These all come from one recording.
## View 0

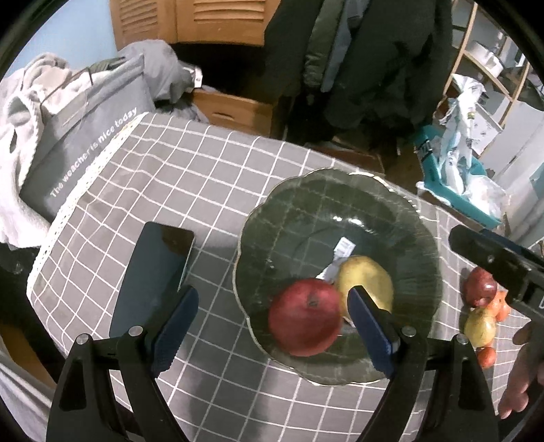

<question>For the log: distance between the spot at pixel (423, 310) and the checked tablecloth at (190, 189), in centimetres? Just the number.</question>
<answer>33.8</answer>
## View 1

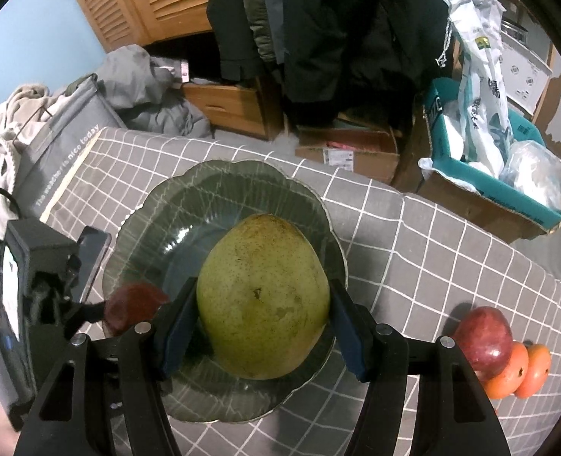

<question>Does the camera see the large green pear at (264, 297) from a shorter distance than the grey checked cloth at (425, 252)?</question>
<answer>Yep.</answer>
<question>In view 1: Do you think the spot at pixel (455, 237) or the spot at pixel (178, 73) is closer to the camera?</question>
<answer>spot at pixel (455, 237)</answer>
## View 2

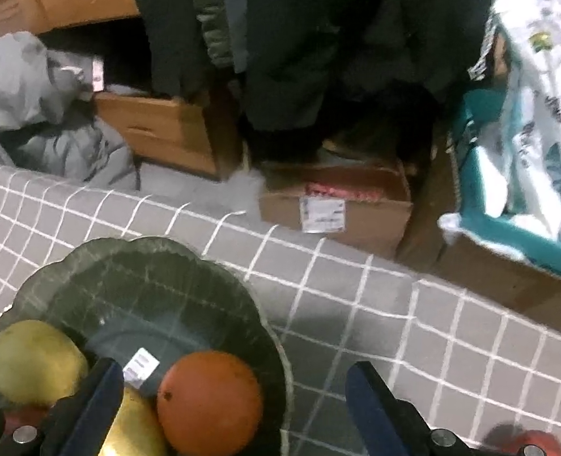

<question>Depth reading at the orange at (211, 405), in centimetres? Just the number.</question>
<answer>16.2</answer>
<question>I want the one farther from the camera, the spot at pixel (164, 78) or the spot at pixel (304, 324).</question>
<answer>spot at pixel (164, 78)</answer>
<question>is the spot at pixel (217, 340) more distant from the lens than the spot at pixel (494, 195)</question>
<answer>Nope.</answer>
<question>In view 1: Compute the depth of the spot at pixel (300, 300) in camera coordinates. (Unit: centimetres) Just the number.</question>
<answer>8.6</answer>
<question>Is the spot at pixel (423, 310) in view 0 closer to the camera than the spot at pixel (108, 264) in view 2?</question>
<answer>Yep.</answer>
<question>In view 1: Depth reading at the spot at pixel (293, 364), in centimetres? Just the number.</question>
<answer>9.2</answer>
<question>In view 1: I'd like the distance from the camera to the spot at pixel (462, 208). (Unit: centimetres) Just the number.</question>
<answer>33.0</answer>
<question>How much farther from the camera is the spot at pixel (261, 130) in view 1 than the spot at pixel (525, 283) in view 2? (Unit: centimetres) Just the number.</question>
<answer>36.5</answer>
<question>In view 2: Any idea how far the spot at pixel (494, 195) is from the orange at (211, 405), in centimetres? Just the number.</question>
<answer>40.5</answer>
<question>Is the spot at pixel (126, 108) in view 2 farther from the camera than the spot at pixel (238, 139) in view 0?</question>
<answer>Yep.</answer>
